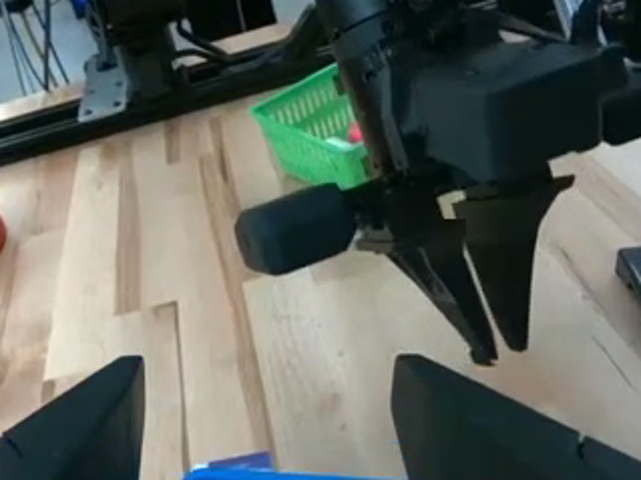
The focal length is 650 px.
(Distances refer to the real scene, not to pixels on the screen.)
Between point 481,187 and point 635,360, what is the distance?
119 millimetres

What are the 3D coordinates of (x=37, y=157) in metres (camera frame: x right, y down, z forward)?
(-0.286, -0.084, 0.623)

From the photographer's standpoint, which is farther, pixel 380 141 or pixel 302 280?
pixel 302 280

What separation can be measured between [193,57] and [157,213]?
0.251 meters

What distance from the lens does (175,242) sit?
0.467 metres

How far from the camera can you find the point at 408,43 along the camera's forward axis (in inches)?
10.55

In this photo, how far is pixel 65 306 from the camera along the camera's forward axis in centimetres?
42.7

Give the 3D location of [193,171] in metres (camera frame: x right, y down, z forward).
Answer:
(-0.108, -0.058, 0.544)

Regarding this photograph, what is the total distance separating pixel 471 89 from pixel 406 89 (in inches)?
1.67

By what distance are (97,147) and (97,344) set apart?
285 mm

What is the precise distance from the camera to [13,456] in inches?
2.52

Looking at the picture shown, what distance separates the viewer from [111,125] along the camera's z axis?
2.061ft

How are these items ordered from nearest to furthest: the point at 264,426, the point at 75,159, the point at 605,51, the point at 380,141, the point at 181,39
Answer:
1. the point at 605,51
2. the point at 380,141
3. the point at 264,426
4. the point at 75,159
5. the point at 181,39

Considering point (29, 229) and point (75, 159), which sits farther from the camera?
point (75, 159)

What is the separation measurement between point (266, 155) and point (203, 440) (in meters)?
0.283

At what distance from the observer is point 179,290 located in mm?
424

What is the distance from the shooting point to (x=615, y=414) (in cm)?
31.0

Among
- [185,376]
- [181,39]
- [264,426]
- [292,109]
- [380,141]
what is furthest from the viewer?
[181,39]

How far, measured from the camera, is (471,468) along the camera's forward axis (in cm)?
8.4

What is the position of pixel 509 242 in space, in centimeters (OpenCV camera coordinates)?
(7.9, 0.1, 29.7)

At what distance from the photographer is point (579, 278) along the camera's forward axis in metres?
0.382

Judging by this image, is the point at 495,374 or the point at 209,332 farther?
the point at 209,332

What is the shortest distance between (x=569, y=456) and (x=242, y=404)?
28.2 centimetres
